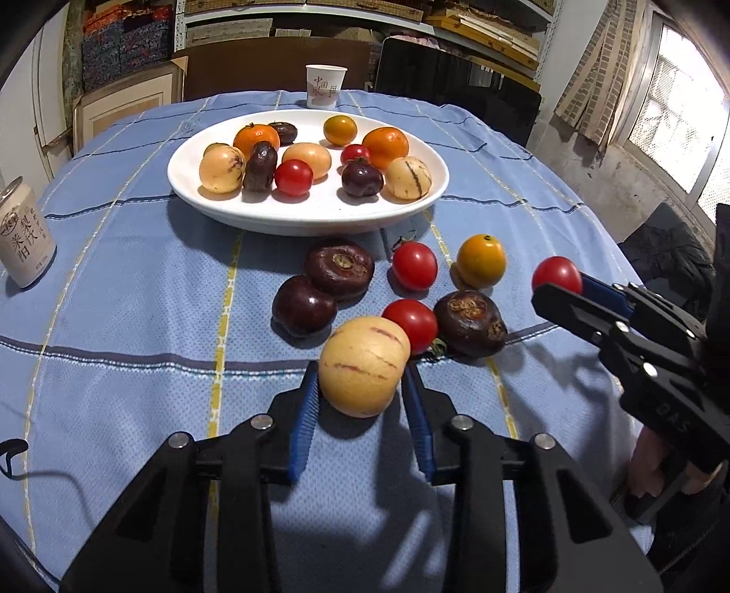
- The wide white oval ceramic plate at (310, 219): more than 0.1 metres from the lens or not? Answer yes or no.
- yes
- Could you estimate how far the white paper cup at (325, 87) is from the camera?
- The depth is 0.374 metres.
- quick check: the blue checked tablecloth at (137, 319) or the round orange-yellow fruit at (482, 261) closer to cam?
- It's the blue checked tablecloth.
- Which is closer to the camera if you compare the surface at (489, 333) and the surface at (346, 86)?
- The surface at (489, 333).
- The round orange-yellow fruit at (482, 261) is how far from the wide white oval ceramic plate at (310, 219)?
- My estimate is 0.114 metres.
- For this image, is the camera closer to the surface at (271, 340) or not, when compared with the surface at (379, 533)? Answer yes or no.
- no
